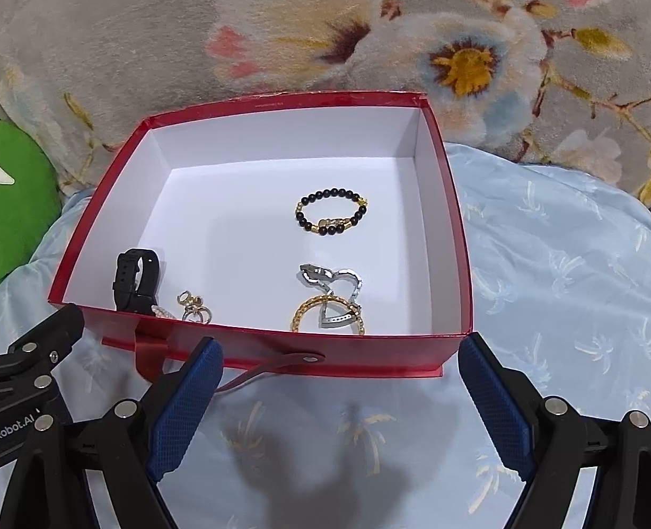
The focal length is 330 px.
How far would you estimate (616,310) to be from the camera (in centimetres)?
24.3

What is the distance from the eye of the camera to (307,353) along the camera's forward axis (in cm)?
20.7

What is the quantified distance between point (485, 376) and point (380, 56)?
0.299m

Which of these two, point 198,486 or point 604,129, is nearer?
point 198,486

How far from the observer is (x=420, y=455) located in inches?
7.92

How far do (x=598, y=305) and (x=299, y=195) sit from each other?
0.343 m

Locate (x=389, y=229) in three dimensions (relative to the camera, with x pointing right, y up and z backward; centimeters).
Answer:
(6.3, 3.4, -31.5)

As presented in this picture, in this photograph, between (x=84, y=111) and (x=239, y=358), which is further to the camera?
(x=84, y=111)

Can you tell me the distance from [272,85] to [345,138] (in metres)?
0.101

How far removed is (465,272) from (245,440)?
0.196 metres

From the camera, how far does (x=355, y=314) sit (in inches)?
10.40

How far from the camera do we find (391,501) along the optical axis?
0.591 feet

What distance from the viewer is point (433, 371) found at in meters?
0.243

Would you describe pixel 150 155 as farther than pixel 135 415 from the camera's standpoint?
Yes

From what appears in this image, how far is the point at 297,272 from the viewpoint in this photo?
30.0cm

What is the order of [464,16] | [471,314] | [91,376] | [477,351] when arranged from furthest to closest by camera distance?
[91,376], [464,16], [471,314], [477,351]

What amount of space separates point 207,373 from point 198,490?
170 mm

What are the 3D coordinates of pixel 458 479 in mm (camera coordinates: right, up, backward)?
(92, -155, -183)

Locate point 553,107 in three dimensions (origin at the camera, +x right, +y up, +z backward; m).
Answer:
(0.259, 0.179, -0.277)

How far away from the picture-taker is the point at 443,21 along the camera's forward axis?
0.735 feet

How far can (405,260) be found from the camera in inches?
11.62

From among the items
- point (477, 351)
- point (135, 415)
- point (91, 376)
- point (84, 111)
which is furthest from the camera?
point (84, 111)

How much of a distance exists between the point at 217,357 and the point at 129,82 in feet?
1.203
